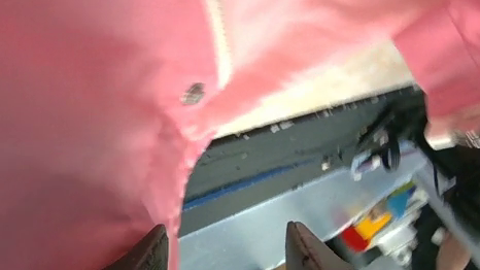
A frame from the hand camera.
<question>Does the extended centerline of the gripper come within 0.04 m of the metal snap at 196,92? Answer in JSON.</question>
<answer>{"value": true}</answer>
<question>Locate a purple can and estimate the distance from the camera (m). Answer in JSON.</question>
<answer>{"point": null, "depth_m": null}</answer>
